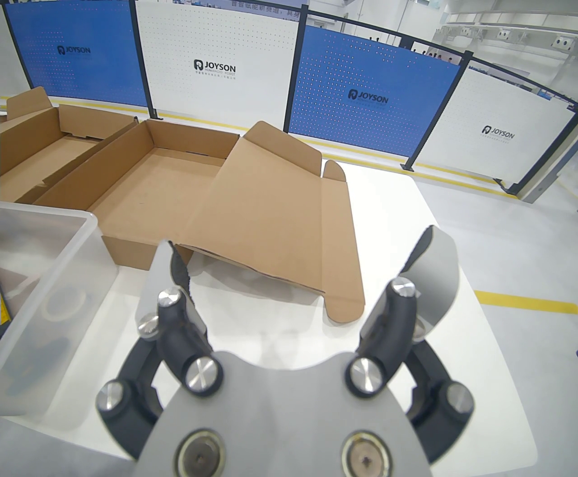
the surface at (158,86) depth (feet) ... 7.1
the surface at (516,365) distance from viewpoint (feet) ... 3.4
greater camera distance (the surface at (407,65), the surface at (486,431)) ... surface at (407,65)
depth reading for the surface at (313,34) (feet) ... 5.8
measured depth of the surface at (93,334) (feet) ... 0.8
